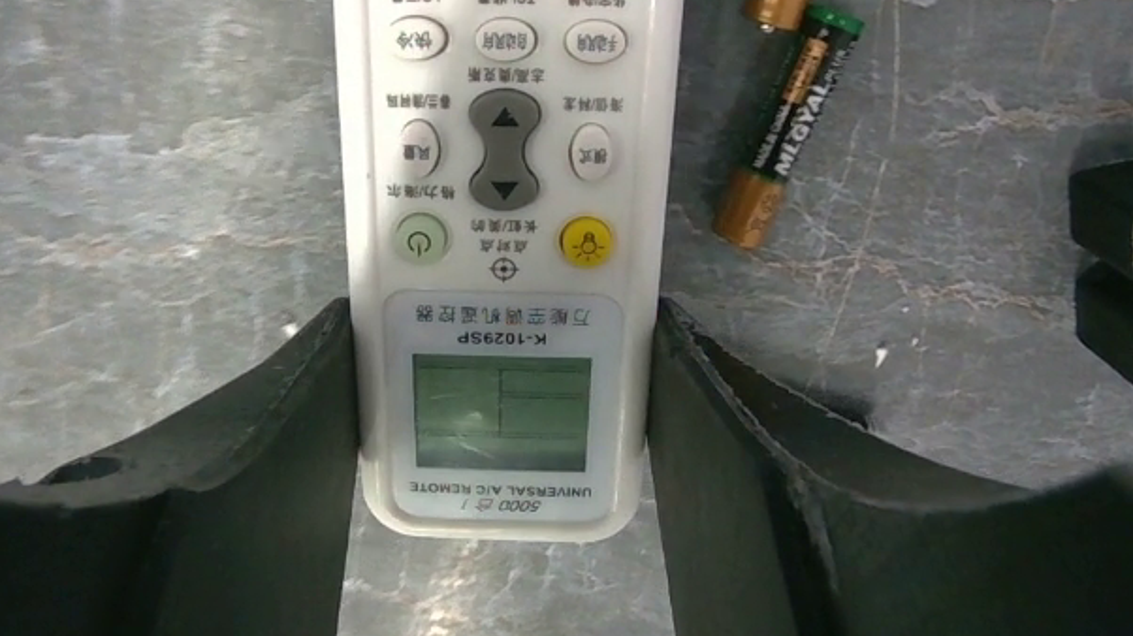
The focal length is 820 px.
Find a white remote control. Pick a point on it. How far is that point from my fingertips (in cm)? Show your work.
Where the fingertips would meet: at (506, 314), depth ~ 15.0 cm
White remote control: at (503, 49), depth ~ 11.3 cm
Forward = object depth - fingertip depth = 11.3 - 15.0 = -3.7 cm
Right of the fingertips ~ 0.0 cm
Down from the fingertips ~ -4.1 cm
Distance = sqrt(forward**2 + right**2 + down**2) = sqrt((-3.7)**2 + 0.0**2 + (-4.1)**2) = 5.5 cm
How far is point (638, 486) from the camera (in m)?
0.14
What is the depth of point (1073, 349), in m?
0.16
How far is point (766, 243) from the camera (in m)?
0.15
